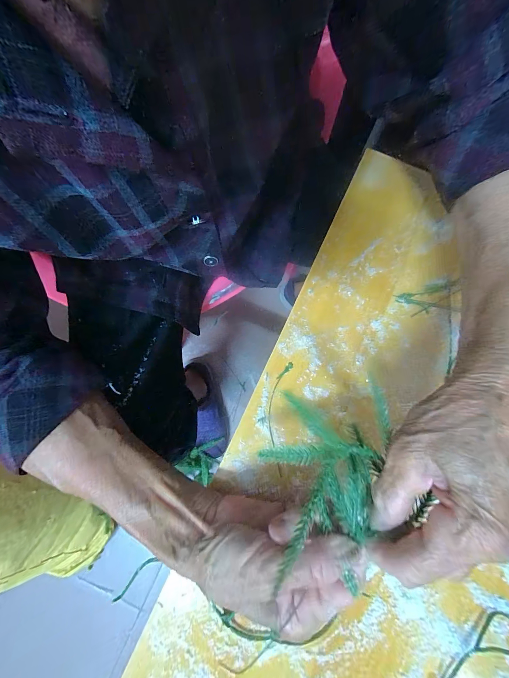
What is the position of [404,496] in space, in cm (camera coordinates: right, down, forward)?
(8.2, 8.6, 15.3)

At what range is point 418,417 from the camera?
6.16 inches

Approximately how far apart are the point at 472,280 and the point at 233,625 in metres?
0.313

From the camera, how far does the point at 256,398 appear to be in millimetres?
258

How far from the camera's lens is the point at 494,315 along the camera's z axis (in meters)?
0.160

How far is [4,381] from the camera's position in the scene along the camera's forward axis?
22.0 centimetres

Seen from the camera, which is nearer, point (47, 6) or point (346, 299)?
point (47, 6)

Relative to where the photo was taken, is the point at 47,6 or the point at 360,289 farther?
the point at 360,289

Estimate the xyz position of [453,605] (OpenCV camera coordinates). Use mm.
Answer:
(163, 219, 229)

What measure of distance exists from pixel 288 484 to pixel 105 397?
0.186 meters

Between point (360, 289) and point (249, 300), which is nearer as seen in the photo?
point (360, 289)

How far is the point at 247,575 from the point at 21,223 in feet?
0.833

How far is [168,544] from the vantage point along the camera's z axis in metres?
0.192

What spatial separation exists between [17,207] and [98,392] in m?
0.159

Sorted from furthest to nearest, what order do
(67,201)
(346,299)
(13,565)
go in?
(13,565) → (346,299) → (67,201)

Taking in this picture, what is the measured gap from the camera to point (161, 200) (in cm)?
21.6

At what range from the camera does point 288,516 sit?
0.597ft

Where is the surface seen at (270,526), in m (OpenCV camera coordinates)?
(0.011, 0.121, 0.179)

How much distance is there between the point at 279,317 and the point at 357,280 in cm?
51.2

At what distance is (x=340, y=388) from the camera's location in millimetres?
261

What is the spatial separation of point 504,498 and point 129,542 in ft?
2.608

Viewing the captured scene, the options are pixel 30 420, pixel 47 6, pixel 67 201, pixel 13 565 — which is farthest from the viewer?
pixel 13 565

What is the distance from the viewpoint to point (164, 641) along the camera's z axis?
21.8cm
